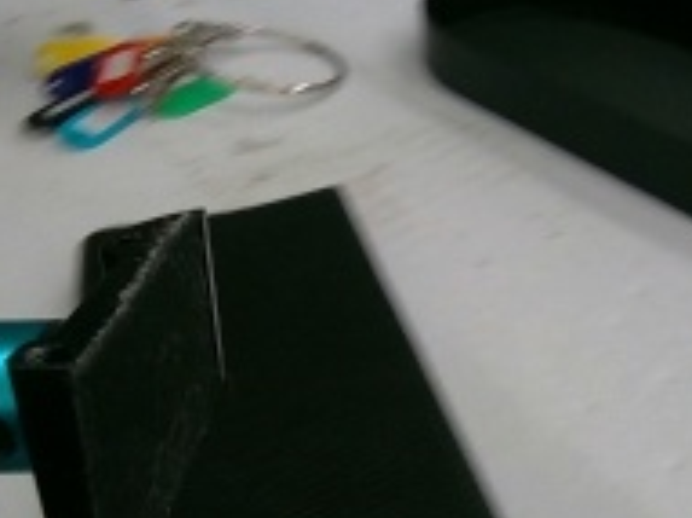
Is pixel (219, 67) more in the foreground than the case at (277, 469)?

Nope

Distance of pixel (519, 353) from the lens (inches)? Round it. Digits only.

10

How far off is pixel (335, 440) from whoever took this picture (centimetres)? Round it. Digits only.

20

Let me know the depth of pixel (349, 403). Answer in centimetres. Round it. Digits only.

21

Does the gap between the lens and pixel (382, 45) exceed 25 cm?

Yep

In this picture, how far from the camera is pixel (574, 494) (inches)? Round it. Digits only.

8

